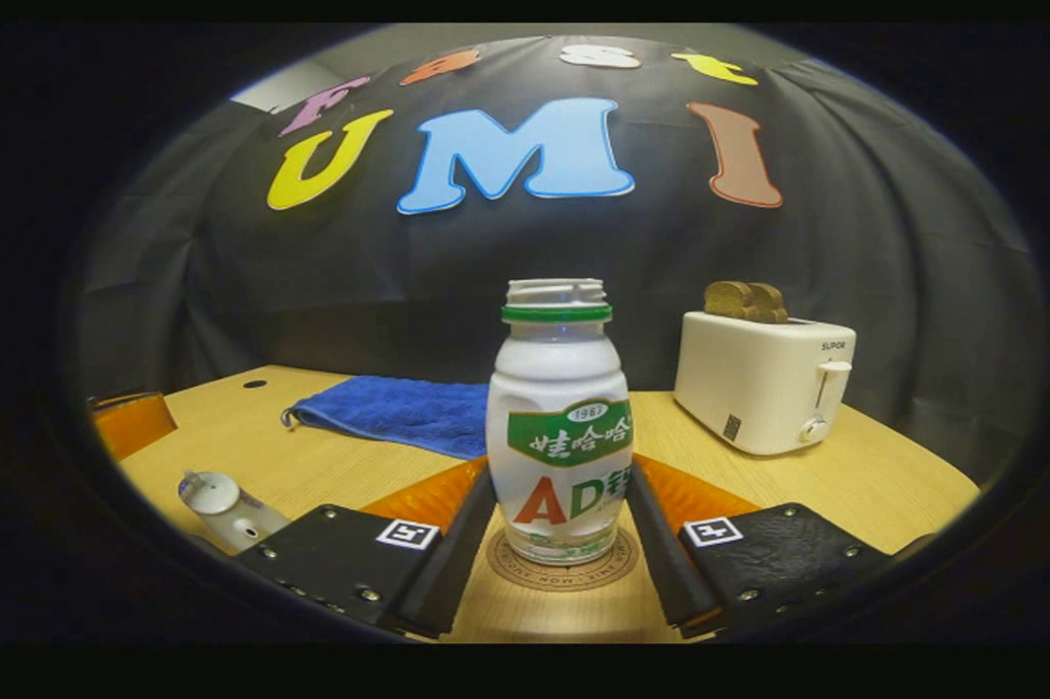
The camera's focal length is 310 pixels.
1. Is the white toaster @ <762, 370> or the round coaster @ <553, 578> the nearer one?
the round coaster
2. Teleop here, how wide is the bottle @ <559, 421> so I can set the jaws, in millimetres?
~54 mm
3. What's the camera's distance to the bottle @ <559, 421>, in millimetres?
~99 mm
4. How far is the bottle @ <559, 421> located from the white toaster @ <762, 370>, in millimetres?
~235 mm
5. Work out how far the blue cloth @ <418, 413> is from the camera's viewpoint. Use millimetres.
~290 mm
